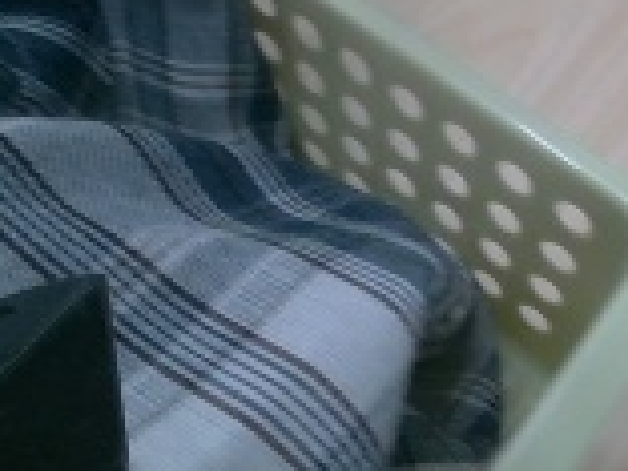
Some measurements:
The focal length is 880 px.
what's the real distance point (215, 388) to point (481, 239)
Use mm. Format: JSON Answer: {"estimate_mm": 97}
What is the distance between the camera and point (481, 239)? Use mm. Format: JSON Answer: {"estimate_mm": 208}
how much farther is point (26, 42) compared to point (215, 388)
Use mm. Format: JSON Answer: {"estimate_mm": 78}
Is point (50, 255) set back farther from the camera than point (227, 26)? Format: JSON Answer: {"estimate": false}
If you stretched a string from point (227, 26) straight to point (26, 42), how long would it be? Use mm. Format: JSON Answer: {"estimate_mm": 45}
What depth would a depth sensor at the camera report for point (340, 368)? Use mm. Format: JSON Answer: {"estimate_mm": 132}
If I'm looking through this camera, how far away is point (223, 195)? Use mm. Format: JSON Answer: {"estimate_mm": 163}
